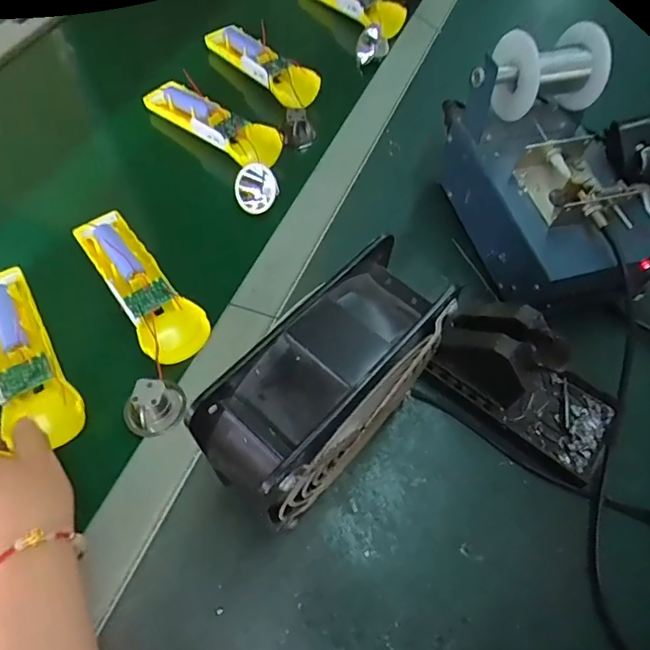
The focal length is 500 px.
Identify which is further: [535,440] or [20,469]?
[535,440]

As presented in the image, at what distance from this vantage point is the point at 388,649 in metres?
0.296

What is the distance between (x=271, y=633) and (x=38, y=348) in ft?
0.828

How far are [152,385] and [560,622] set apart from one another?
11.83 inches

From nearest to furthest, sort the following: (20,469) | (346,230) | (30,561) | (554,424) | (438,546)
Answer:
1. (30,561)
2. (20,469)
3. (438,546)
4. (554,424)
5. (346,230)

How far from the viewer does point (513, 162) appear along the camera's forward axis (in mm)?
360

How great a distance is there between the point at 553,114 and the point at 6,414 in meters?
0.449

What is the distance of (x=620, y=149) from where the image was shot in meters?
0.340

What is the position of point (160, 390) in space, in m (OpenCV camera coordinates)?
(-0.114, 0.045, 0.343)

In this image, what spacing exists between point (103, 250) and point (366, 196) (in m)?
0.223

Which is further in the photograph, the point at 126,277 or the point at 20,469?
the point at 126,277

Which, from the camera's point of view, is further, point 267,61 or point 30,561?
point 267,61

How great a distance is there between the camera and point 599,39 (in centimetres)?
32.6

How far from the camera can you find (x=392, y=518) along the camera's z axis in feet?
1.093

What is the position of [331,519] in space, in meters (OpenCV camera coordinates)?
(0.005, 0.131, 0.332)

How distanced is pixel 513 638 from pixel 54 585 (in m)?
0.259

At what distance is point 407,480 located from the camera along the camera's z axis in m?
0.345

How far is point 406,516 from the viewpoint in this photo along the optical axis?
33.3 centimetres

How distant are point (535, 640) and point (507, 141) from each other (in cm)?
33.1

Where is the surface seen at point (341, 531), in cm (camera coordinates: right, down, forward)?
(1.1, 13.7, 33.0)

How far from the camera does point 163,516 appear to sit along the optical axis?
1.065ft

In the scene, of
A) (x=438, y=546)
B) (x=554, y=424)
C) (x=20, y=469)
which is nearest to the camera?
(x=20, y=469)

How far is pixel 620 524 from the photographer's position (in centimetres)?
34.3
